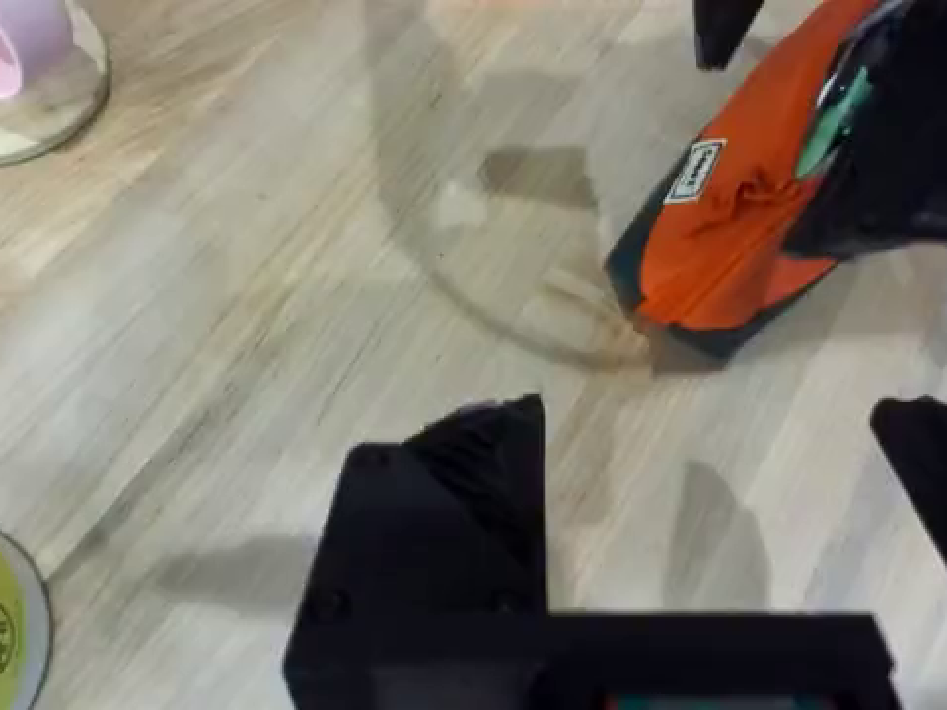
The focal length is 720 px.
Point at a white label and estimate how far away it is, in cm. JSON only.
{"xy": [705, 150], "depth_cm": 33.8}
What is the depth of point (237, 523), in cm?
29.9
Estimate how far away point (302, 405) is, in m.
0.317
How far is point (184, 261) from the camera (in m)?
0.326
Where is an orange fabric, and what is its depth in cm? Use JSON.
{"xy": [719, 269], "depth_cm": 30.7}
